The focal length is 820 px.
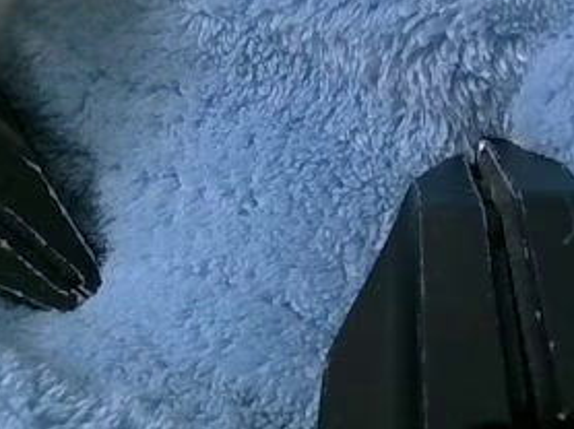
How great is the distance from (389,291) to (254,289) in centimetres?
2.9

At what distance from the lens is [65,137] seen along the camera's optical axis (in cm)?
12.1

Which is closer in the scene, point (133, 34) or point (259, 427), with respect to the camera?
point (259, 427)

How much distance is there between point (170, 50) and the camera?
0.374ft

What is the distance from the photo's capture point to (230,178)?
0.10 meters

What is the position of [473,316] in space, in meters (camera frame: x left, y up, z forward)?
(-0.015, -0.008, 0.065)

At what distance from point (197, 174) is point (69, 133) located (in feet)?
0.08

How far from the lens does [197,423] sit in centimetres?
8.4

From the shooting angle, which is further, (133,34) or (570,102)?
(133,34)

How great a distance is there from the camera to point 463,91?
9.3 cm

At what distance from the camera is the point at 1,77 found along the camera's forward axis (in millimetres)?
129

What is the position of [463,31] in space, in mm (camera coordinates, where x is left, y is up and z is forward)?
(-21, 21, 93)

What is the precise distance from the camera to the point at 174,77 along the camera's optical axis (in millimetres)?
113

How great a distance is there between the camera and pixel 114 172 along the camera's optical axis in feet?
0.38

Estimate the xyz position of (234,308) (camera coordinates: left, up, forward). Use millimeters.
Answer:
(6, -10, 95)

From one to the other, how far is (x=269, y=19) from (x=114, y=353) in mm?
45

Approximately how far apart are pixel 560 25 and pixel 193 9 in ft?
0.17

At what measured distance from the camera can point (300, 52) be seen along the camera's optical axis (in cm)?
10.3

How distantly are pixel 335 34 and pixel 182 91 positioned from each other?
0.95 inches

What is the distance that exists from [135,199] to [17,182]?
0.61 inches
